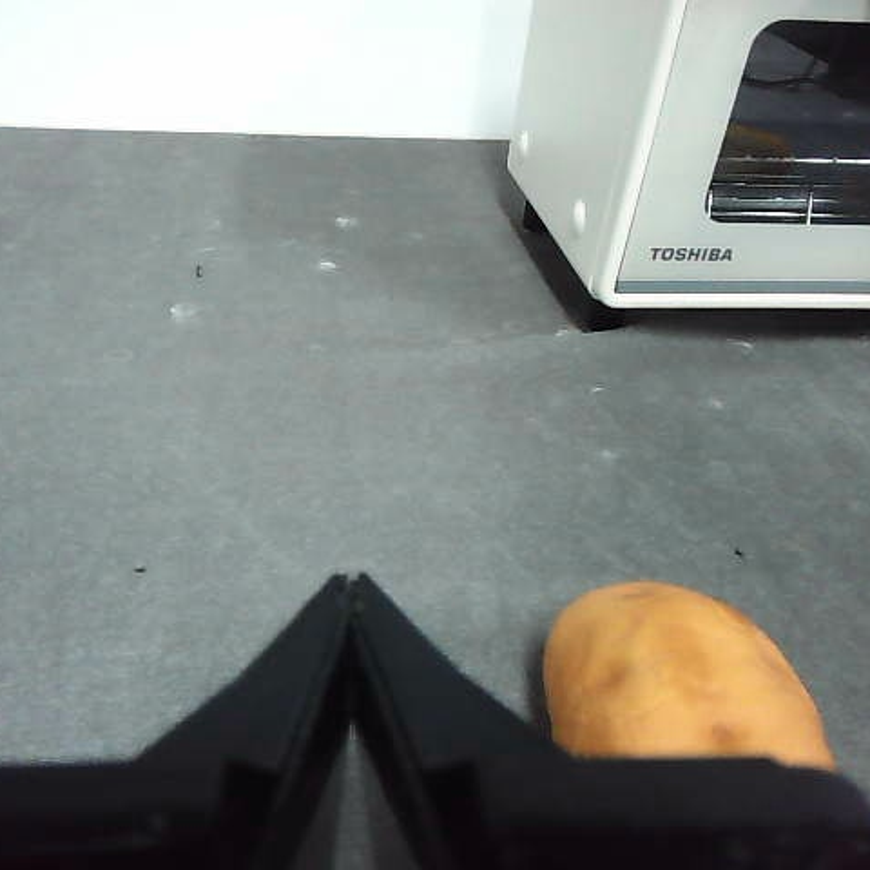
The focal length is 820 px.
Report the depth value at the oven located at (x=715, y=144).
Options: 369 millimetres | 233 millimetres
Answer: 369 millimetres
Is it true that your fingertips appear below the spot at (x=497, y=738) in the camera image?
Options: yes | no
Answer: no
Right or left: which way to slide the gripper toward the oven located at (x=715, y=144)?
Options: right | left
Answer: right
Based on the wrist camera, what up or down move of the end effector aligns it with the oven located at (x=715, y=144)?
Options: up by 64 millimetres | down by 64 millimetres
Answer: up by 64 millimetres
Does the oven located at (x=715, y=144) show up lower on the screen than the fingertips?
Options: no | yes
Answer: no
